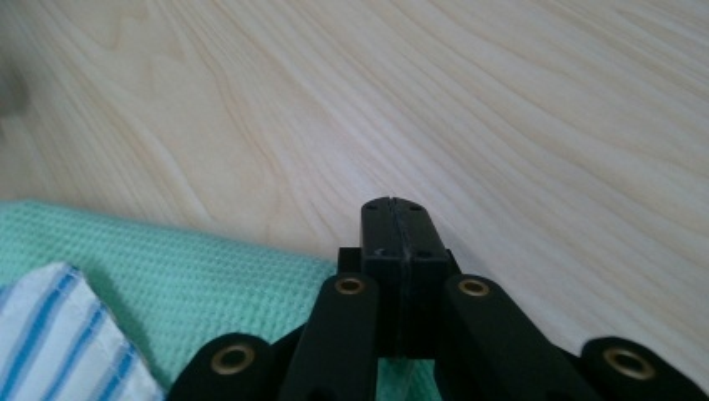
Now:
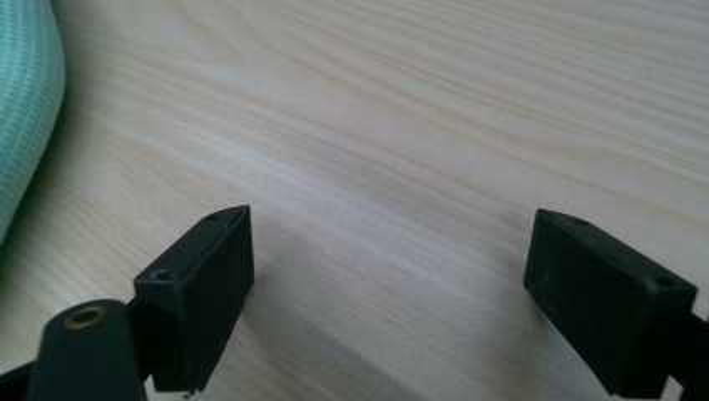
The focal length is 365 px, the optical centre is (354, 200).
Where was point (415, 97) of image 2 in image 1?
out of view
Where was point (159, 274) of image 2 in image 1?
on the gripper
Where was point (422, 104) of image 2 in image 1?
out of view
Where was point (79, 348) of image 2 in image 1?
on the gripper
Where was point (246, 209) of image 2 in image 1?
on the gripper
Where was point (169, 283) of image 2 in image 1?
on the gripper
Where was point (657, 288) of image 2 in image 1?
on the gripper
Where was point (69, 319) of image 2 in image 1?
on the gripper
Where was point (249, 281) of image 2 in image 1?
on the gripper
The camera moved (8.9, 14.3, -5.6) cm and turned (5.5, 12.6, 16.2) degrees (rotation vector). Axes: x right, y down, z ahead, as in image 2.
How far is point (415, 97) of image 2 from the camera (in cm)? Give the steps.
Same point in image 1: out of view, so can't triangulate
Estimated depth ≈ 13.8 cm
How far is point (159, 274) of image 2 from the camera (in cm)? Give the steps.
Same point in image 1: it moves with the camera, so can't triangulate
Estimated depth ≈ 5.8 cm
